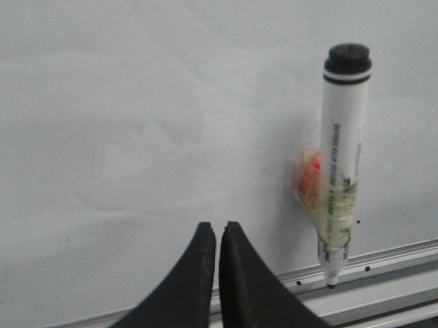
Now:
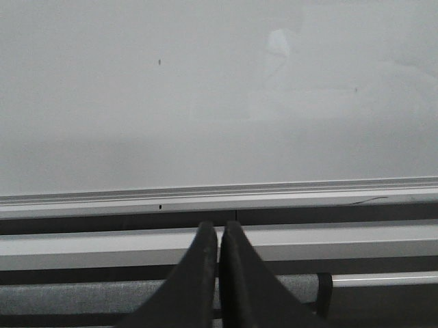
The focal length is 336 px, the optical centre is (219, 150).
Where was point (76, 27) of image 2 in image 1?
out of view
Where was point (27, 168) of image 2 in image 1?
out of view
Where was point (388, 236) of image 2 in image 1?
out of view
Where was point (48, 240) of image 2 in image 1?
out of view
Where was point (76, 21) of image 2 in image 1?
out of view
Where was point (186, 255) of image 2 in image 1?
on the gripper
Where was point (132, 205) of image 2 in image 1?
out of view
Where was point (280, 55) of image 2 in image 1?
out of view
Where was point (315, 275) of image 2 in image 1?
out of view
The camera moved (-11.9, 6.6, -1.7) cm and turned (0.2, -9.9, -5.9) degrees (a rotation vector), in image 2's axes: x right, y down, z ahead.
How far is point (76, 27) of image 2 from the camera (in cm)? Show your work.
Match in image 1: out of view, so can't triangulate
Estimated depth: about 18.2 cm
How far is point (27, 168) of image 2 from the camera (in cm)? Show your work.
Match in image 1: out of view, so can't triangulate
Estimated depth: about 23.9 cm
